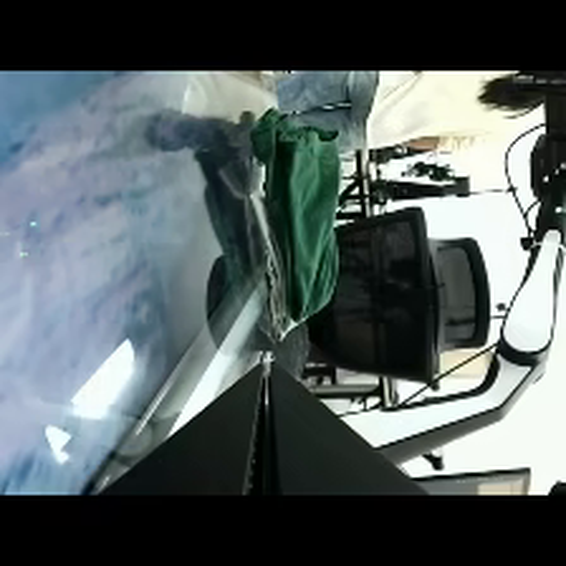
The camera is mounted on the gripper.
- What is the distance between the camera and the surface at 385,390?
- 3.023 m
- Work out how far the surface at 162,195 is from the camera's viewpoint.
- 0.639 m
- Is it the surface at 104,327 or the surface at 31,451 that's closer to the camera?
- The surface at 31,451
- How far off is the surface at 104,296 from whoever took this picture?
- 0.522 m
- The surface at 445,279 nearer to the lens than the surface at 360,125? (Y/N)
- Y
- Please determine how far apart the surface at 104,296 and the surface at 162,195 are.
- 0.161 m
